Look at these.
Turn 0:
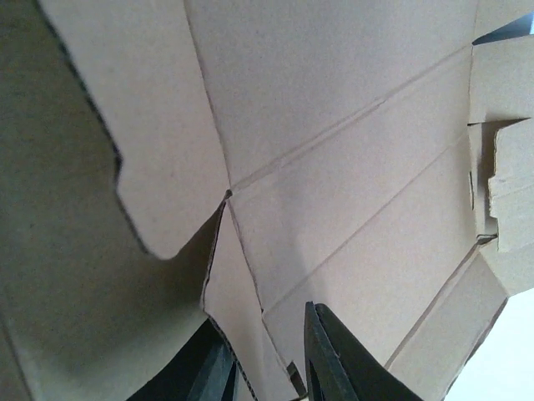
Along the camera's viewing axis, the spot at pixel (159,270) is 9.1 cm out.
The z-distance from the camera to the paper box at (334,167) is 13.7 cm.
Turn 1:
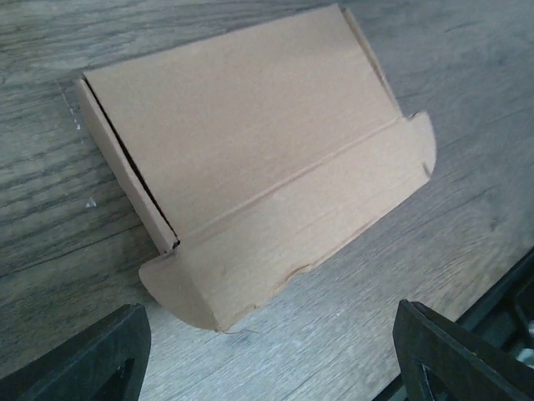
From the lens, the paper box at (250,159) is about 17.5 cm away.
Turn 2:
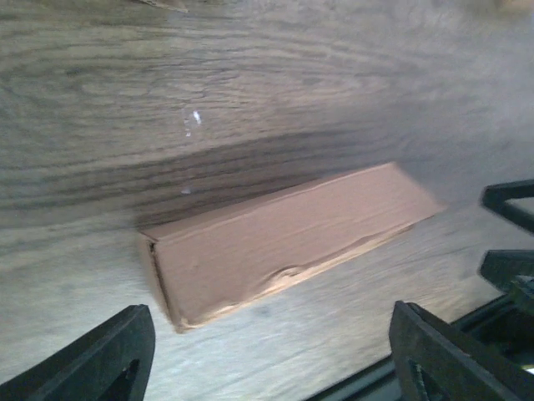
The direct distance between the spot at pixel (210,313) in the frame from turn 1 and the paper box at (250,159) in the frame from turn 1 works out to 8.1 cm.
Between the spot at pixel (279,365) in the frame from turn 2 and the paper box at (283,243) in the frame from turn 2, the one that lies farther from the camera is the spot at pixel (279,365) in the frame from turn 2.
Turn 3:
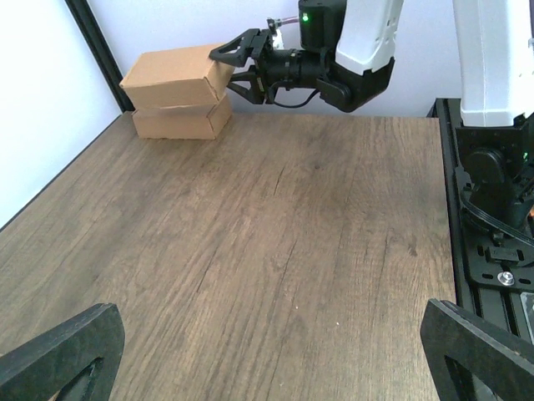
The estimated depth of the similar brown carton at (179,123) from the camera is 64.9 cm.
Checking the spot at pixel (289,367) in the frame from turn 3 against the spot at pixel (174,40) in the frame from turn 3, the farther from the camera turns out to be the spot at pixel (174,40) in the frame from turn 3.
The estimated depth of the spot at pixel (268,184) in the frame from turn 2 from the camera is 29.7 cm.
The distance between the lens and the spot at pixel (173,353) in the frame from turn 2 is 24.7 cm.
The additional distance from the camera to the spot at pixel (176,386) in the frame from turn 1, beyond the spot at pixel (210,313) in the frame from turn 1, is 2.8 cm.
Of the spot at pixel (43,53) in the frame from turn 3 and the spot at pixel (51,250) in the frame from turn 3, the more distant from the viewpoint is the spot at pixel (43,53) in the frame from turn 3.
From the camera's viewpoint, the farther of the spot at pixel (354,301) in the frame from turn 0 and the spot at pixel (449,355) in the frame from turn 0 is the spot at pixel (449,355) in the frame from turn 0.
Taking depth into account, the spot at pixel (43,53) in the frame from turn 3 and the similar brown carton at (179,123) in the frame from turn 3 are 29.9 cm apart.
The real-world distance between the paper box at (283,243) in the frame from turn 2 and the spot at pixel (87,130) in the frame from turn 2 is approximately 17.2 cm.
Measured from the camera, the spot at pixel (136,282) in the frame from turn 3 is 43.9 cm away.
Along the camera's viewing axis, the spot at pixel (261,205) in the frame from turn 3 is 50.6 cm out.
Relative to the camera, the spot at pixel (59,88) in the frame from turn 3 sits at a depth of 67.3 cm.
